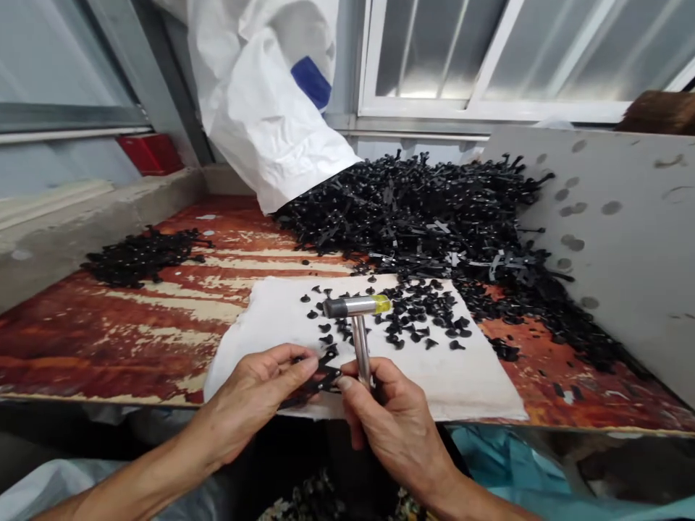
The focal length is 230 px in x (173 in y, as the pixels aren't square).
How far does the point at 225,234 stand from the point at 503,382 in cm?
65.2

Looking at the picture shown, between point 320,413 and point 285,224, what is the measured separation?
54.5 cm

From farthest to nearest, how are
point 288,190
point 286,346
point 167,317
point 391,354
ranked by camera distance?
point 288,190
point 167,317
point 391,354
point 286,346

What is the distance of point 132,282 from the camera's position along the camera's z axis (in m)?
0.394

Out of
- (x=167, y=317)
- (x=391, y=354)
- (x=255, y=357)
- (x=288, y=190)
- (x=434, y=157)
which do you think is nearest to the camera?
(x=255, y=357)

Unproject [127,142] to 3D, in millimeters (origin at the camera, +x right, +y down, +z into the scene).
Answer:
(-620, -442, 607)

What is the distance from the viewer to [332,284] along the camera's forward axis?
396mm

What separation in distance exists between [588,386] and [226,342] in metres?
0.458

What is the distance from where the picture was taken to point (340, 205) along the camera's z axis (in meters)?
0.503

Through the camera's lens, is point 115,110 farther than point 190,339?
Yes

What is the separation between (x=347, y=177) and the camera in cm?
50.2

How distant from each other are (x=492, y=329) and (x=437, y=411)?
7.19 inches

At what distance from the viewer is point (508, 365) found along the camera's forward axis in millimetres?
304

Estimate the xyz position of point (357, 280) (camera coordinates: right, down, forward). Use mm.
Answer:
(17, 48, 408)

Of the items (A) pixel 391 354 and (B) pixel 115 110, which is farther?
(B) pixel 115 110

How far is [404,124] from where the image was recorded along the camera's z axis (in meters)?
0.740

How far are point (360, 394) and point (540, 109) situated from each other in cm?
104.5

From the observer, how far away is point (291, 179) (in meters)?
0.461

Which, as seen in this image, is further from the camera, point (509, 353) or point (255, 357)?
point (509, 353)

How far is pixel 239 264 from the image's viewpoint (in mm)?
465

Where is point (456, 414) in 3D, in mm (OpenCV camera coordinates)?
(115, 218, 244)

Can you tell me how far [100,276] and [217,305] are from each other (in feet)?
0.939

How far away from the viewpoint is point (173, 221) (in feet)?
2.035
